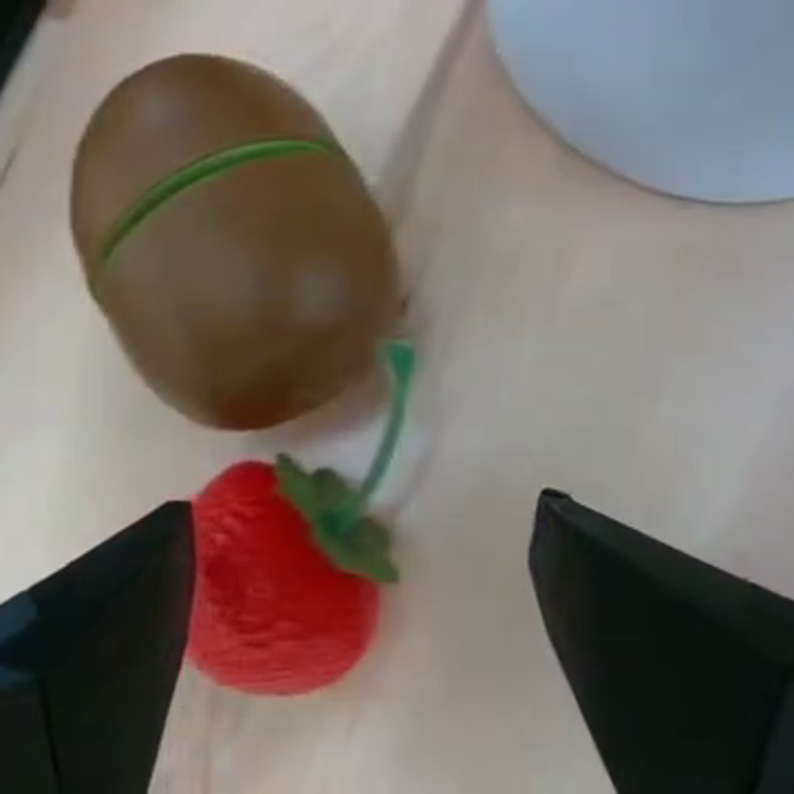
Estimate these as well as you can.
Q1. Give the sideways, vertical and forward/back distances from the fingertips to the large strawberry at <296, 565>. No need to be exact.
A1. 0.01 m left, 0.01 m down and 0.00 m forward

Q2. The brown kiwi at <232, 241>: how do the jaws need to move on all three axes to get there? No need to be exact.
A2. 0.02 m left, 0.04 m up and 0.01 m forward

